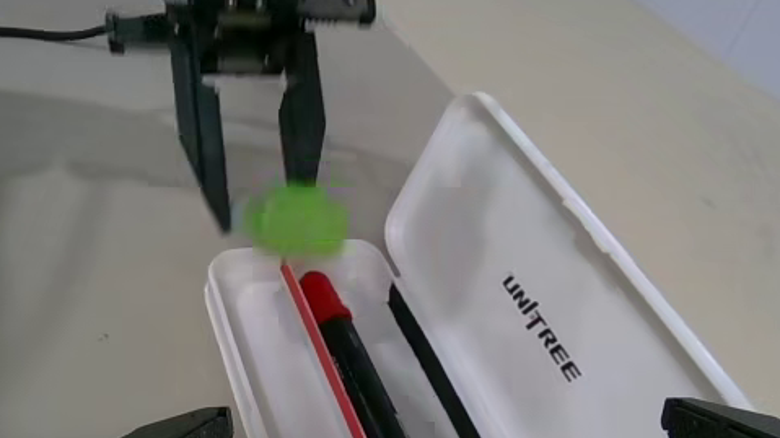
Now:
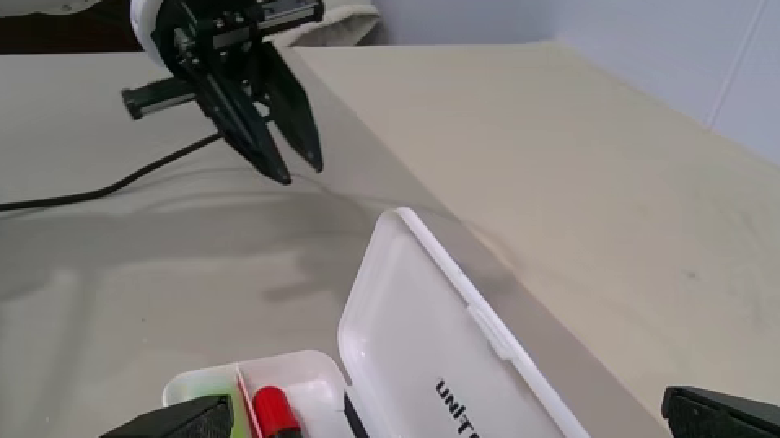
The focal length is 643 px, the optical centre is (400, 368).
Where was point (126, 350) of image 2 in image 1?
[157, 225]
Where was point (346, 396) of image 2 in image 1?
[393, 288]
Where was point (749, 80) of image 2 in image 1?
[768, 10]
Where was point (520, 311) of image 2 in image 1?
hidden
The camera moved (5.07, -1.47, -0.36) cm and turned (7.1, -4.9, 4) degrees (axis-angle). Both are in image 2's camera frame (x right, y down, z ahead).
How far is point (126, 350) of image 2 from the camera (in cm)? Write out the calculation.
In image 1: (157, 225)
Lens distortion: small
Corrected for the turn = (157, 225) rotated by (-7.1, 4.9, -4) degrees = (216, 324)
Disparity in x = 216 - 126 = 90 px
Pixels from centre = 216 - 400 = -184 px
Depth = (focal length * move right - pixels from centre * move ahead) / disparity = (643 * 5.07 - (-184) * (-0.36)) / 90 = (3260.01 - 66.24) / 90 = 3193.77 / 90 = 35.5 cm
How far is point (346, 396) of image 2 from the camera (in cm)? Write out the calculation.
In image 1: (393, 288)
Lens distortion: small
Corrected for the turn = (393, 288) rotated by (-7.1, 4.9, -4) degrees = (445, 367)
Disparity in x = 445 - 346 = 99 px
Pixels from centre = 445 - 400 = 45 px
Depth = (focal length * move right - pixels from centre * move ahead) / disparity = (643 * 5.07 - 45 * (-0.36)) / 99 = (3260.01 - (-16.2)) / 99 = 3276.21 / 99 = 33.1 cm
